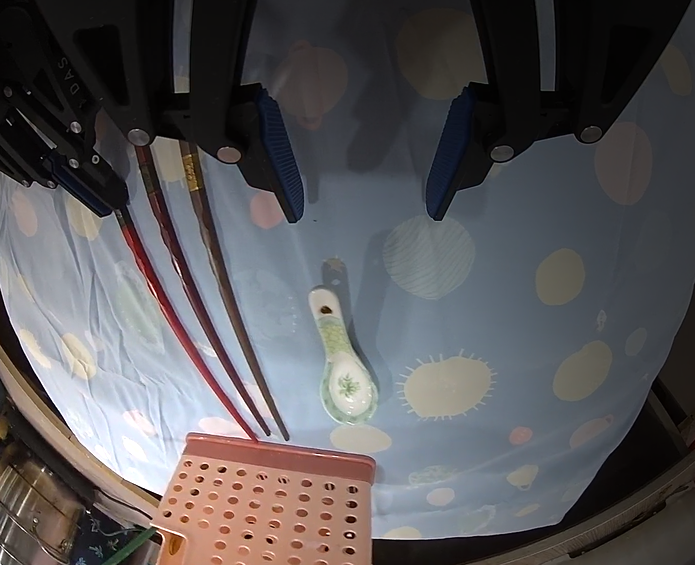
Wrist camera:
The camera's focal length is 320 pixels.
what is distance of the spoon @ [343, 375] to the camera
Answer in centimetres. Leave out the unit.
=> 19.8
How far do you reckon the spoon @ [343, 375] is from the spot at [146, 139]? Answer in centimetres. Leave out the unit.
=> 17.1
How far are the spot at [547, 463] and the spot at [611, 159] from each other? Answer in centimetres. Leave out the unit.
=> 27.3
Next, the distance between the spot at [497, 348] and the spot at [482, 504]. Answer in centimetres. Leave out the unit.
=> 21.9
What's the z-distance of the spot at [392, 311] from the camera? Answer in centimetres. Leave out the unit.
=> 17.6
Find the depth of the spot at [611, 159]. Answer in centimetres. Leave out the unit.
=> 11.7
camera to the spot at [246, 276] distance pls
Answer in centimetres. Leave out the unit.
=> 17.5
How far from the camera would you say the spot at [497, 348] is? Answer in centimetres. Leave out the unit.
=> 18.0
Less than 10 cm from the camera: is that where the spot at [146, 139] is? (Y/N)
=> Y
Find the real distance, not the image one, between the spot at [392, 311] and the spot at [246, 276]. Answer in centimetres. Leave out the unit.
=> 8.5
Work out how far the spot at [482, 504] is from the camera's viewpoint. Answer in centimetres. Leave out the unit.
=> 25.8
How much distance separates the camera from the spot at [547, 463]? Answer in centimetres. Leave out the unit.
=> 22.7
